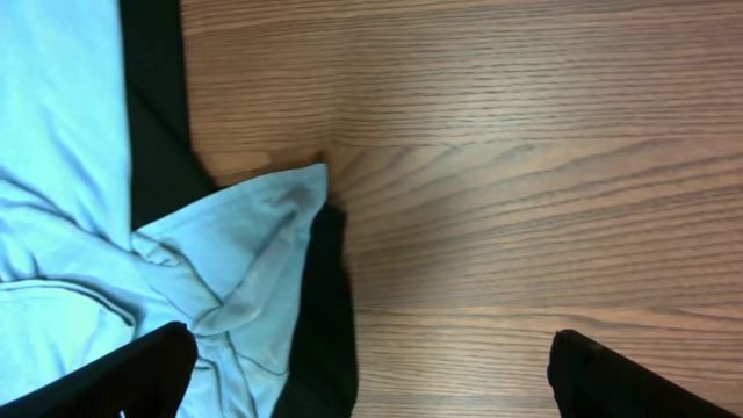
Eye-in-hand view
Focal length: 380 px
How far forward must the end effector still travel before its fingertips draw even with the black garment at (156, 139) (centimeters)?
18.9 cm
For alignment with the black garment at (156, 139), is a left correction of the hand required?
yes
Along the gripper's pointing direction, would the light-blue garment at (58, 174) lie beyond a 40 cm advance?
no
Relative to the gripper, is the light-blue garment at (58, 174) on the left?
yes
